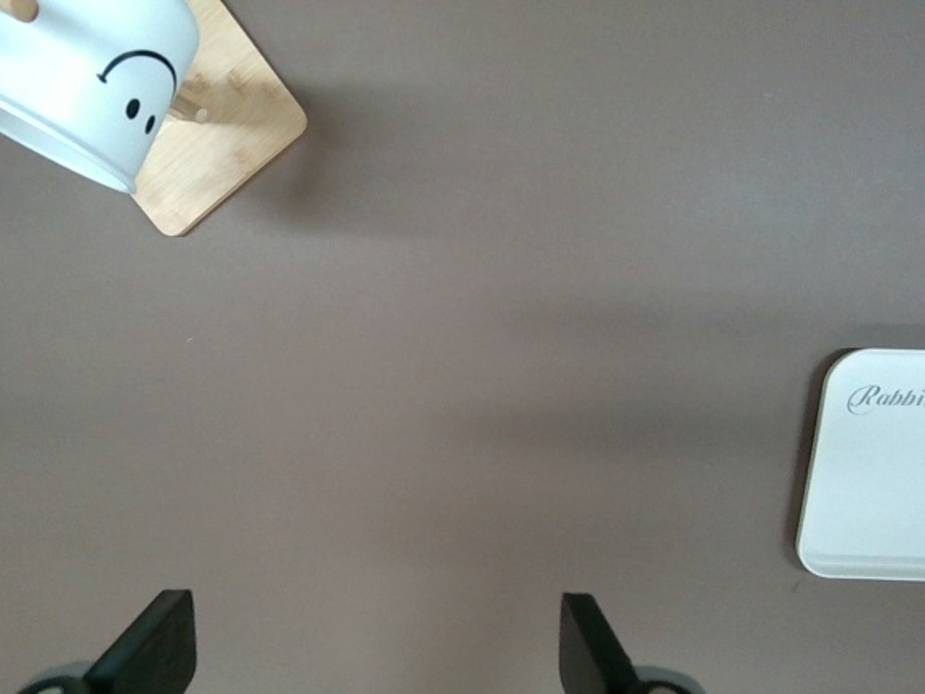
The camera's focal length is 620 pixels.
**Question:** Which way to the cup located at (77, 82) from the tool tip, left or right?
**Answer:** left

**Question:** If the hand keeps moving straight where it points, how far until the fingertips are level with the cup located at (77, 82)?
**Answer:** ~10.3 cm

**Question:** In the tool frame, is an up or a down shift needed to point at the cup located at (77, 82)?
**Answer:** up

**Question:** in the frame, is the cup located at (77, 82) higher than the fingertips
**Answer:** yes

